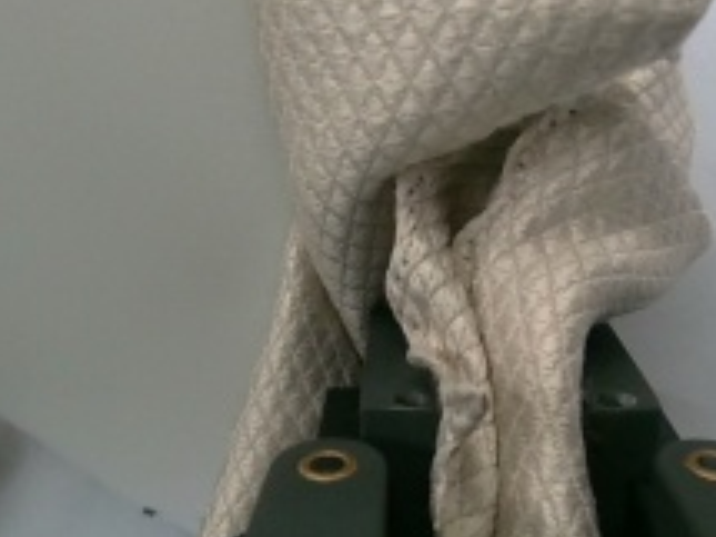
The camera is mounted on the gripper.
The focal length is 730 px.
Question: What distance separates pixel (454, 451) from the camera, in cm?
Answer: 7.5 centimetres.

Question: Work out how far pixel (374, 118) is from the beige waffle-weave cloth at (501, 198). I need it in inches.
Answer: 0.7 inches.

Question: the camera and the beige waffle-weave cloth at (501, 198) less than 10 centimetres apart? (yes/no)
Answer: Yes.

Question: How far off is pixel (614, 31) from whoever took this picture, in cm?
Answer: 7.3 centimetres.

